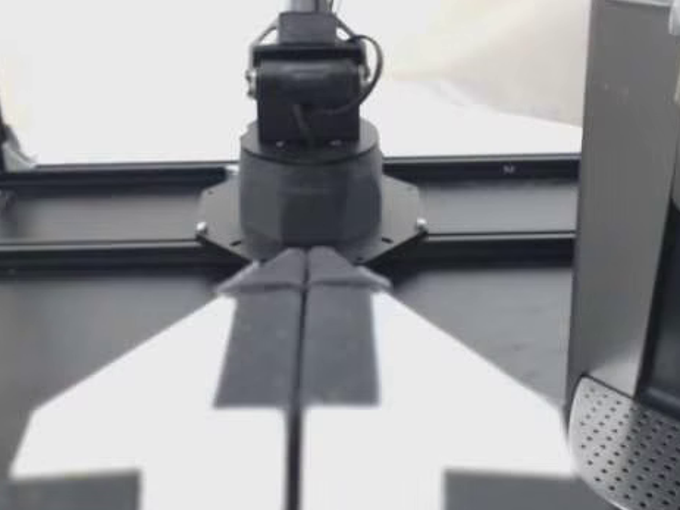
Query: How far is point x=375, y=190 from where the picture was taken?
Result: Looks like 0.79 metres.
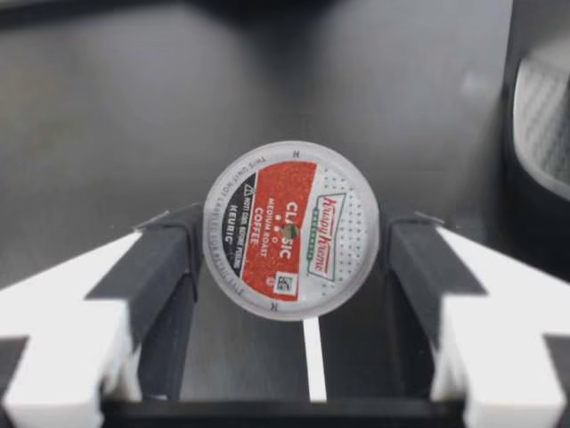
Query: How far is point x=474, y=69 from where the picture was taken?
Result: Looks like 0.45 metres.
